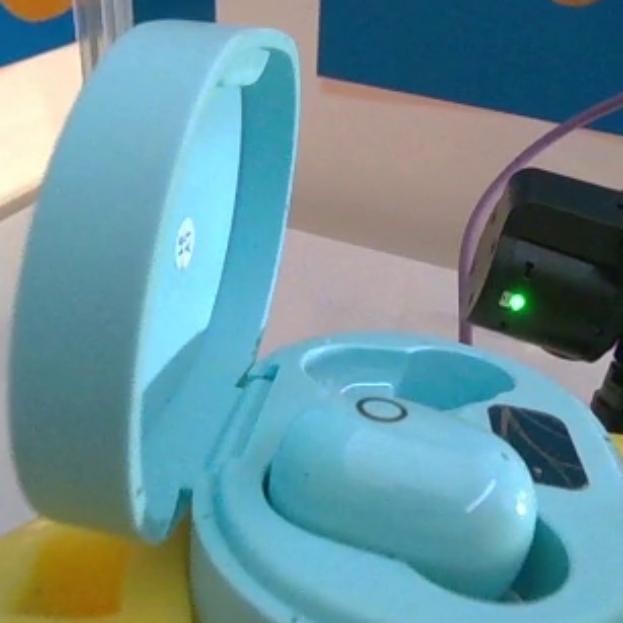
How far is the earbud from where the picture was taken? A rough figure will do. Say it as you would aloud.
six centimetres
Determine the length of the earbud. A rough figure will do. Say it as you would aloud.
two centimetres
